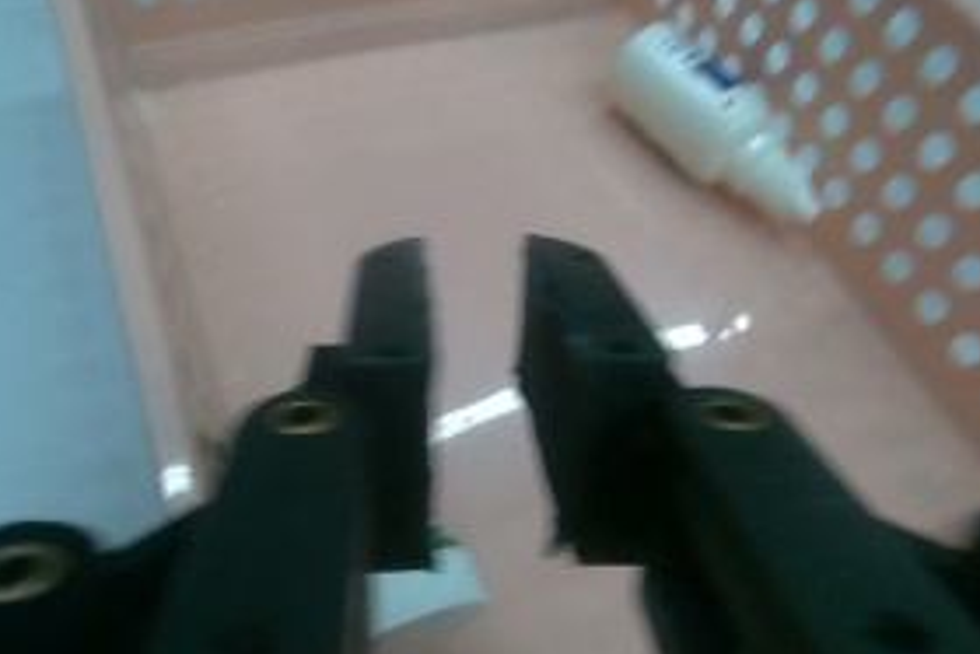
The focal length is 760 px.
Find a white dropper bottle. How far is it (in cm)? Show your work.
Position in the image: (715, 120)
Opposite edges: (623, 44), (814, 214)
Apparent size = sqrt((814 - 623)^2 + (214 - 44)^2) = 256 px
Real size: about 8.3 cm
Distance from the camera = focal length * real size / apparent size = 760 * 8.3 / 256 = 24.6 cm
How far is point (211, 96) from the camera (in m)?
0.260
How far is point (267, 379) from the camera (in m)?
0.205
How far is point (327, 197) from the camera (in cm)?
24.1
